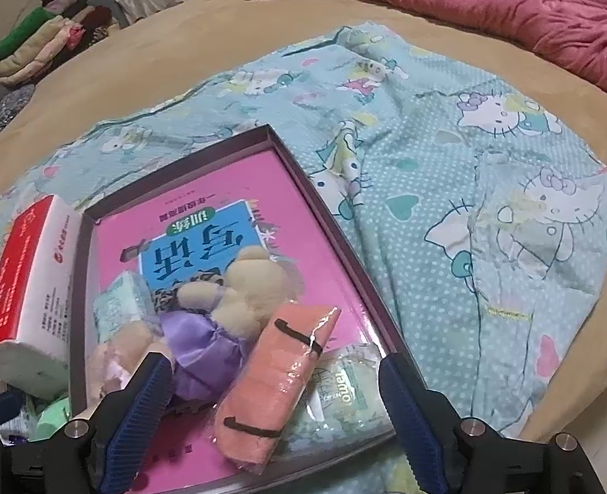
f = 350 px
Input: Tell me if the spot at pixel [303, 430] is nearer to the camera than 30 cm.
Output: Yep.
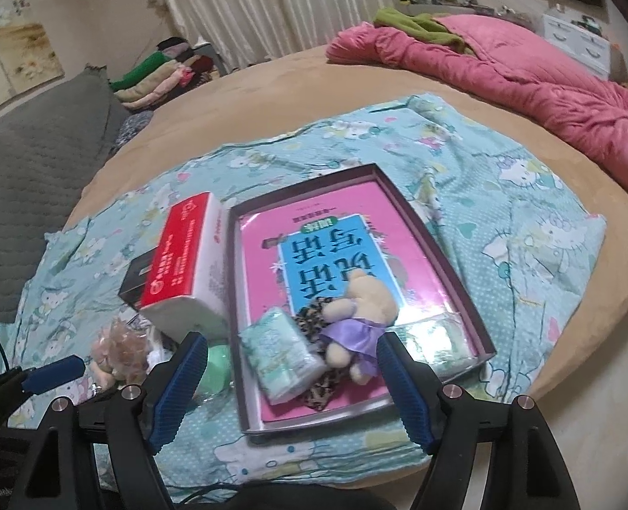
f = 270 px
Input: Tell me if the spot at pixel [442, 91] is nearer to the camera than 100 cm.
Output: Yep.
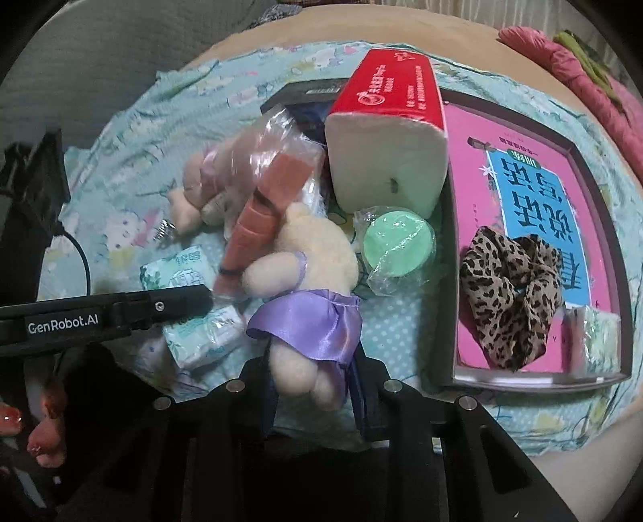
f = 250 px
Input: Tell me if the spot at pixel [191, 255] is nearer to the camera than 20 cm.
Output: Yep.
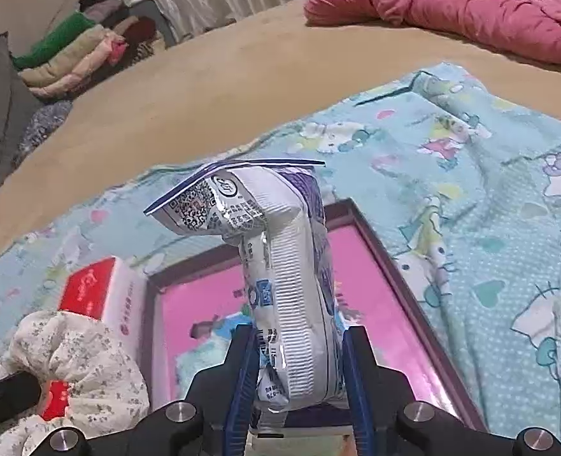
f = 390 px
Input: Tell me if the spot at pixel [541, 325] is nearer to the camera than 38 cm.
Output: Yep.
